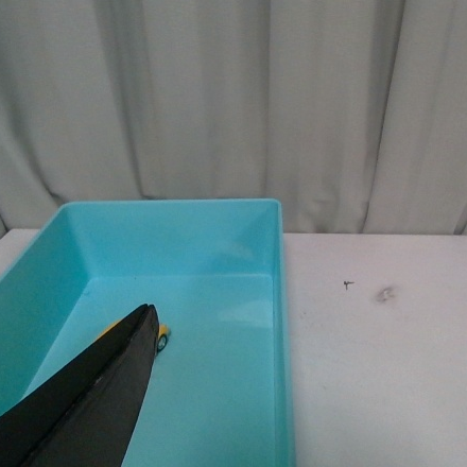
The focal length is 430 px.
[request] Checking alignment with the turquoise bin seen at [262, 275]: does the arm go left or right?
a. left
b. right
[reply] a. left
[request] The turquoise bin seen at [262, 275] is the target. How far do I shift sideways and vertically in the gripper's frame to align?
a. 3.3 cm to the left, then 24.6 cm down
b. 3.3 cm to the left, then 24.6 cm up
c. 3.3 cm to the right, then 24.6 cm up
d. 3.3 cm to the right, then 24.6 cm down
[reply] a. 3.3 cm to the left, then 24.6 cm down
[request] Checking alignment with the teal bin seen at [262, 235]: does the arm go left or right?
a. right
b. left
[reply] b. left
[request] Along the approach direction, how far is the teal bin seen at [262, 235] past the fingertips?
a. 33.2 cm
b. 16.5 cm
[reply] a. 33.2 cm
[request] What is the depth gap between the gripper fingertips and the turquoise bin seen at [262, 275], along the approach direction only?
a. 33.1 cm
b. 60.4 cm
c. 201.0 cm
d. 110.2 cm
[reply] a. 33.1 cm
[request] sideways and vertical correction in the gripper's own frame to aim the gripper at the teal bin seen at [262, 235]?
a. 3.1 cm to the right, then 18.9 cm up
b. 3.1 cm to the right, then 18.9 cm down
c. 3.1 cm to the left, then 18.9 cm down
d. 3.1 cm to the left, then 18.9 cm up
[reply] c. 3.1 cm to the left, then 18.9 cm down
